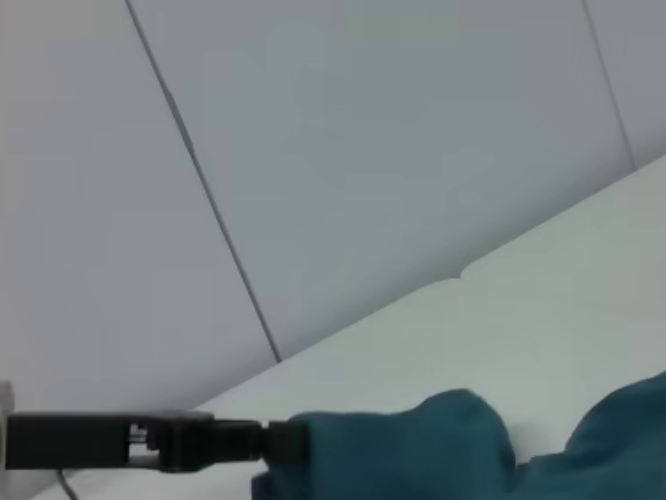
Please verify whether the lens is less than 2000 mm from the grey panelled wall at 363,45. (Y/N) Y
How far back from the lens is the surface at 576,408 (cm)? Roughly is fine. The distance between the lens and the surface at 576,408 is 59 cm.
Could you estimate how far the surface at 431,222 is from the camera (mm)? The z-distance from the camera to the surface at 431,222 is 916 mm.
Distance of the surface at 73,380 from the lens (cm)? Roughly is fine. From the viewpoint of this photo, the surface at 73,380 is 82 cm away.
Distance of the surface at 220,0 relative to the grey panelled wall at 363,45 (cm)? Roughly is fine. The direct distance between the grey panelled wall at 363,45 and the surface at 220,0 works out to 12 cm.
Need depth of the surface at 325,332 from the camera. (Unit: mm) The distance from the camera to the surface at 325,332 is 889 mm.
